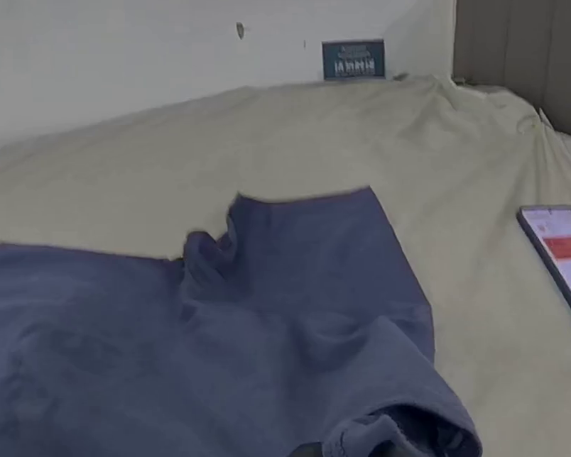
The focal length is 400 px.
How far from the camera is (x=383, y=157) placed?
0.528 metres

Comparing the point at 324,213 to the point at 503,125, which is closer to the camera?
the point at 324,213

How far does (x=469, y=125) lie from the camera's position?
0.597 m

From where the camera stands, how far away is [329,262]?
34.3 centimetres

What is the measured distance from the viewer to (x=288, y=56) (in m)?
1.094

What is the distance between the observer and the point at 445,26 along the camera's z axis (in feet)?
3.399

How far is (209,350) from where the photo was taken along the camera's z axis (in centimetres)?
27.6

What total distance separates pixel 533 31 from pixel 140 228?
0.707 meters

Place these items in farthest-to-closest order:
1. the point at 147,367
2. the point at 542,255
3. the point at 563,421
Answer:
the point at 542,255, the point at 147,367, the point at 563,421

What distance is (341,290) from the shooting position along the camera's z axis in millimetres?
311

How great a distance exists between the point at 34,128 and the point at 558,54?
1405 mm

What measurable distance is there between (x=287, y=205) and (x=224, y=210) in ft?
0.253

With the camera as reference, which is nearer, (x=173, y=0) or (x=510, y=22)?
(x=510, y=22)

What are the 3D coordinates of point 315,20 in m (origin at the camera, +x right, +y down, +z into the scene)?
(0.066, -0.586, 1.044)

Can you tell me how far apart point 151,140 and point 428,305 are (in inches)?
25.45

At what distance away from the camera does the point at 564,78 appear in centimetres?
50.5

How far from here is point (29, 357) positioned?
263 mm

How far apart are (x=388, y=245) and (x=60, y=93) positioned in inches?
46.69

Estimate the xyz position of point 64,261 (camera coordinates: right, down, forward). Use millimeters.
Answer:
(-241, 30, 400)

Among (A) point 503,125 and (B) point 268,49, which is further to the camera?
(B) point 268,49

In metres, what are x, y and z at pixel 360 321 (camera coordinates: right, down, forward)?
(0.053, 0.067, 0.279)

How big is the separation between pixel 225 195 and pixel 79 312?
231 millimetres

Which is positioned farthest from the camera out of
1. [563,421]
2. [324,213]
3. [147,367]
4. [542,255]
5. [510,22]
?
[510,22]
